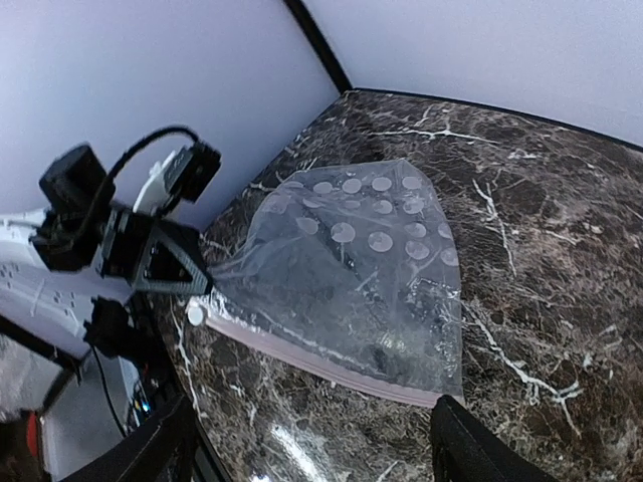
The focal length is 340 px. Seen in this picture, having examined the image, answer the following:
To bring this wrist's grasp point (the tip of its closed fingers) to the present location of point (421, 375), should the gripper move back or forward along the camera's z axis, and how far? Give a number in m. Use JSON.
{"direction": "forward", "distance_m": 0.235}

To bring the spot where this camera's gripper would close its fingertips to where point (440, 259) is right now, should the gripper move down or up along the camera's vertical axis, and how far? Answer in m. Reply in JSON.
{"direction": "up", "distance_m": 0.029}

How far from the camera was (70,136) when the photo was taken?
0.54m

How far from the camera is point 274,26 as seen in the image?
2.290 feet

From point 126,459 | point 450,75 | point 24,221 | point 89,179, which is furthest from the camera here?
point 450,75

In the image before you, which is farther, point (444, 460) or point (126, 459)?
point (444, 460)

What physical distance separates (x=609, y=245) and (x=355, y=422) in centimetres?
36.4

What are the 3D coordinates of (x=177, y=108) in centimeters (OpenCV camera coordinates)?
(-28.6, -28.0, 65.3)

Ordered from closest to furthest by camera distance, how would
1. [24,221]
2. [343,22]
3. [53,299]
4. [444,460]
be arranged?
1. [444,460]
2. [24,221]
3. [53,299]
4. [343,22]

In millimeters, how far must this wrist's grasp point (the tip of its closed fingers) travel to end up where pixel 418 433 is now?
281

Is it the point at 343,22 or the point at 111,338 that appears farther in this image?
the point at 343,22

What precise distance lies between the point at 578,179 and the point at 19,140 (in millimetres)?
948

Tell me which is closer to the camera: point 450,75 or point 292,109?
point 450,75

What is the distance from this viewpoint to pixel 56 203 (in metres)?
0.30

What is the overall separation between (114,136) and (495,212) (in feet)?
2.28

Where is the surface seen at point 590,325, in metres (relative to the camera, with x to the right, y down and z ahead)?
(0.291, 0.088, 0.271)

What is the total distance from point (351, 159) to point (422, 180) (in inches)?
6.63

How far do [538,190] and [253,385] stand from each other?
47.2 cm

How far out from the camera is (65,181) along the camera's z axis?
10.89 inches

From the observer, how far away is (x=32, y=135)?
0.49m

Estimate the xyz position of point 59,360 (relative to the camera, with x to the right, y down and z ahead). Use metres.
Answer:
(-0.626, 0.296, 0.658)

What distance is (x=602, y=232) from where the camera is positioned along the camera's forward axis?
313mm

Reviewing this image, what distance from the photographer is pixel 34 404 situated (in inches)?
25.79

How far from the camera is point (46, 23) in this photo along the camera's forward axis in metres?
0.42

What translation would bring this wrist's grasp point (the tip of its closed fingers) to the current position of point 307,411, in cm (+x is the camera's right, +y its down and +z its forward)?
(-0.6, 15.3, 28.9)

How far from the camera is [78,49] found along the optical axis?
1.600 ft

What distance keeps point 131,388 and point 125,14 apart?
733 millimetres
